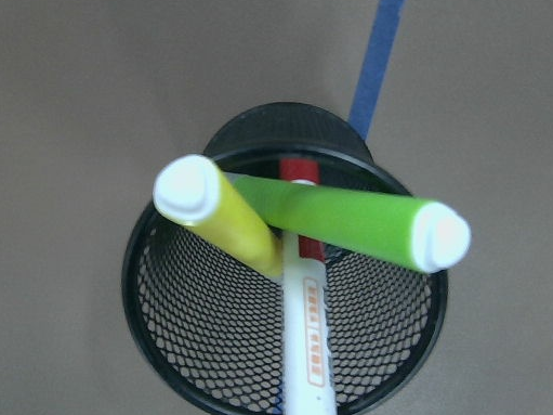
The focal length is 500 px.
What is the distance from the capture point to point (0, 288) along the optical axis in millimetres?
247

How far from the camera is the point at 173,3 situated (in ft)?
0.664

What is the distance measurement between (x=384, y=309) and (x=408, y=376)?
0.099ft

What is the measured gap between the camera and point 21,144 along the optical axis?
0.732 feet

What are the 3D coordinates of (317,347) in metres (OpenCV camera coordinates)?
(0.011, 0.038, 0.136)

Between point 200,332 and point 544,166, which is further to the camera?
point 544,166

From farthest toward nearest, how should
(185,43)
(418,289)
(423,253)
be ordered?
(185,43) → (418,289) → (423,253)

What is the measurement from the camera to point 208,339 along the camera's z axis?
6.93 inches

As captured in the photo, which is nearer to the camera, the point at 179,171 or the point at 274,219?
the point at 179,171

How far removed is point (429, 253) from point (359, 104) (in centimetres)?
12.2

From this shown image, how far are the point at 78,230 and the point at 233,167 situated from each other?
134 millimetres

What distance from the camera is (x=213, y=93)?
0.214 metres

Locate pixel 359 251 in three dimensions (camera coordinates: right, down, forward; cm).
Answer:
(2.0, 1.1, 12.2)

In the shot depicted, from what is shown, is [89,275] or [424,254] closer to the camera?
[424,254]

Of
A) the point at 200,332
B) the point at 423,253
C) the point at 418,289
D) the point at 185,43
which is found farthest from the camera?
the point at 185,43

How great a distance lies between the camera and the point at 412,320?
0.151 metres

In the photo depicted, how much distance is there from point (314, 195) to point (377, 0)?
0.106m

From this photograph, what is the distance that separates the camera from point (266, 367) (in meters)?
0.177

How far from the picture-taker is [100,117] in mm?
218

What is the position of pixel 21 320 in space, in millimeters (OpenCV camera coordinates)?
(-130, 57, 253)

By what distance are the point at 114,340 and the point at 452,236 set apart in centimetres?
20.3

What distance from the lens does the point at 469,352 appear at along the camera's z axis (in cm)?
25.5
